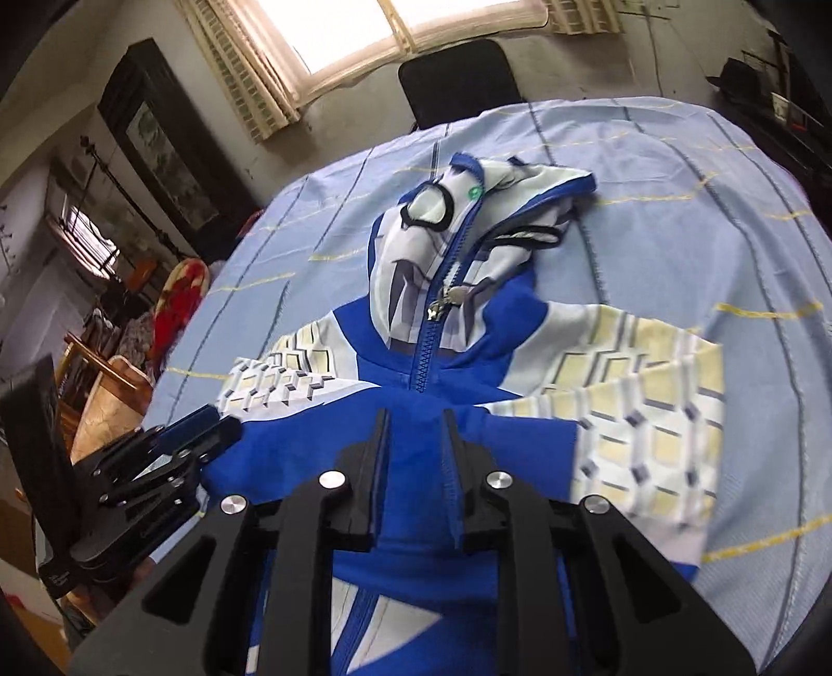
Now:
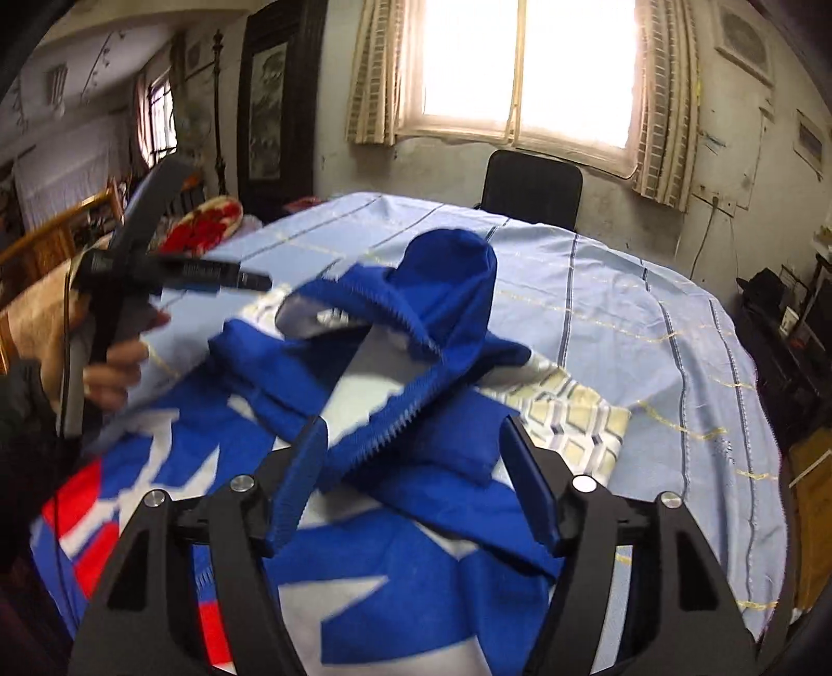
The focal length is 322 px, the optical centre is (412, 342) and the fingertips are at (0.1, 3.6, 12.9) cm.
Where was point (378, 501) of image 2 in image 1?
[437, 612]
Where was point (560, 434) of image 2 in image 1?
[642, 424]
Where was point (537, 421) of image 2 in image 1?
[606, 417]
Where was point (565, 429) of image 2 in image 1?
[646, 414]
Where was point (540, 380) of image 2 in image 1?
[585, 340]
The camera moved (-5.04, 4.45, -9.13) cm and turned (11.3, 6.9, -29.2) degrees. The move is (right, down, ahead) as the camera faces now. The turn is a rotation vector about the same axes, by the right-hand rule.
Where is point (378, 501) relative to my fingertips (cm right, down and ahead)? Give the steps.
Match in image 1: (437, 612)
Lens distortion: too large to triangulate
Depth by eye ≈ 17.9 cm
Right of the camera ≈ -2.1 cm
Down from the camera ≈ 9.7 cm
Offset = (right, down, depth) - fingertips = (-2.1, 9.7, 17.9) - (0.1, 3.6, 12.9) = (-2.2, 6.1, 5.0) cm
Between the fingers? no
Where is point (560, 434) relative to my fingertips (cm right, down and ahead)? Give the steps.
Match in image 1: (642, 424)
Lens distortion: too large to triangulate
Depth by eye ≈ 21.5 cm
Right of the camera ≈ 11.1 cm
Down from the camera ≈ 6.9 cm
Offset = (right, down, depth) - fingertips = (11.1, 6.9, 21.5) - (0.1, 3.6, 12.9) = (11.0, 3.3, 8.6) cm
Between the fingers? no
